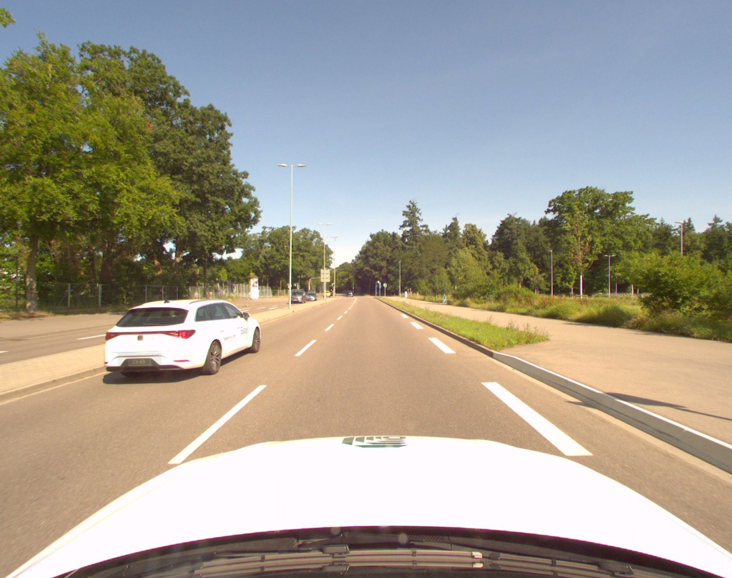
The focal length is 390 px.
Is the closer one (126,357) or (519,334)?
(126,357)

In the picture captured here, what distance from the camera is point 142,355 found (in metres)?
5.78

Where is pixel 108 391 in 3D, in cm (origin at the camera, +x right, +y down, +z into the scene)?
(-410, 161, 627)

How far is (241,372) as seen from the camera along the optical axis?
24.8ft

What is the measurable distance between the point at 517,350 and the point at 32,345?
51.2ft

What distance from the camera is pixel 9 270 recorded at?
33103mm

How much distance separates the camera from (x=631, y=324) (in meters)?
14.4

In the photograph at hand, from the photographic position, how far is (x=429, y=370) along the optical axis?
7243 mm

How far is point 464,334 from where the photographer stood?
1156cm

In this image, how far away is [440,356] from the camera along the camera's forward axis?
8822 millimetres

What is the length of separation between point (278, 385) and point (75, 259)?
37.4m

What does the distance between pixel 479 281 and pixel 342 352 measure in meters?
25.9

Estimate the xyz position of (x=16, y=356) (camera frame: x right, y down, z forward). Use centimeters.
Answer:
(-957, 182, 1082)

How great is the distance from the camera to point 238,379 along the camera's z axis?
7061 mm

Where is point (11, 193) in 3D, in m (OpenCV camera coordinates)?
(-17.71, -4.73, 19.68)

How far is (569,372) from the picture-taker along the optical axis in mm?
6175

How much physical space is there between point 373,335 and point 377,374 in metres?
6.23

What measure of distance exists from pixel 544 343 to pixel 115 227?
2695 cm

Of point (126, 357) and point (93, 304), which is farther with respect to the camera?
point (93, 304)

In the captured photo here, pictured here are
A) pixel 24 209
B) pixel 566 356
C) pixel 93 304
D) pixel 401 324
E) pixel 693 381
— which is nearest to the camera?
pixel 693 381

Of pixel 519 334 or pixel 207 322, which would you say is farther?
pixel 519 334

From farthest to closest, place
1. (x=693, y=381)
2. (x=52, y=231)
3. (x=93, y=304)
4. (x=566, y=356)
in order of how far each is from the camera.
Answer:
(x=93, y=304) → (x=52, y=231) → (x=566, y=356) → (x=693, y=381)

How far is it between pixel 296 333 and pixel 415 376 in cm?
856
